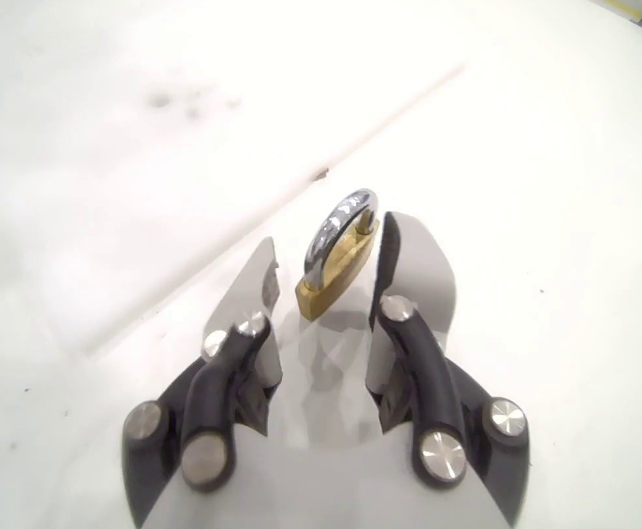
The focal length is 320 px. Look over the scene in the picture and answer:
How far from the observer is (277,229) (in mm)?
164

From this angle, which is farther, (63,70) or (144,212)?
(63,70)

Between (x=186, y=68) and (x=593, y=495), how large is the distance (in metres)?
0.329

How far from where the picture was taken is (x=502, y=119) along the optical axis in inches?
7.68

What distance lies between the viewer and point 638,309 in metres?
0.146

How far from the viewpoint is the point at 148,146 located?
187mm

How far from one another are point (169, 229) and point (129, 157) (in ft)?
0.200

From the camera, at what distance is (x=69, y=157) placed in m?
0.184

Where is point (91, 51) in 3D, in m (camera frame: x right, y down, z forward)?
(-0.179, -0.164, 0.229)

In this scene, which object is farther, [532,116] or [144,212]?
[532,116]

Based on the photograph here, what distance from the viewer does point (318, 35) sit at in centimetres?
23.2

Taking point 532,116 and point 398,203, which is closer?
point 398,203

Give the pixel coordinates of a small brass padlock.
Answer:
[339,263]

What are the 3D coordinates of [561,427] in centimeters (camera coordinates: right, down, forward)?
(10.2, 7.0, 12.9)

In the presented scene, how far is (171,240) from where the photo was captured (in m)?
0.161

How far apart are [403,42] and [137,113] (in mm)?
199

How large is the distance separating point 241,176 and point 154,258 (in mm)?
63

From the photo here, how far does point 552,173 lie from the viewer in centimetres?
17.8
